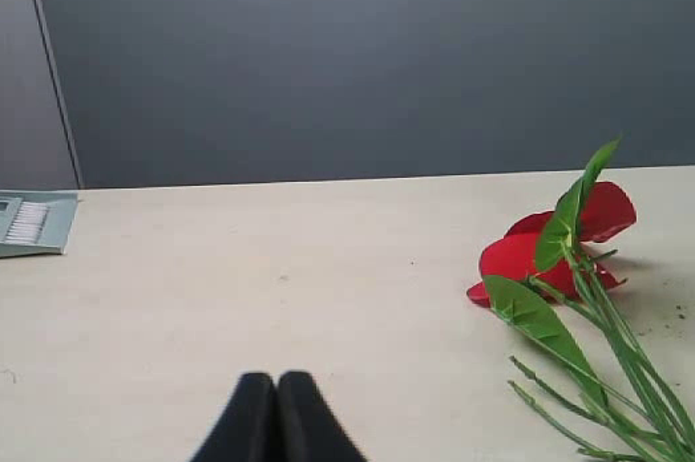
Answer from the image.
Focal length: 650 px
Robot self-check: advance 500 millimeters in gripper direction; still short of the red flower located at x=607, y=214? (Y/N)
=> N.
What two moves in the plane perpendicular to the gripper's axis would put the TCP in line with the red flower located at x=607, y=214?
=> Right 243 millimeters, down 72 millimeters.
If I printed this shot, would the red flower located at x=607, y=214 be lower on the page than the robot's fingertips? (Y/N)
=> N.
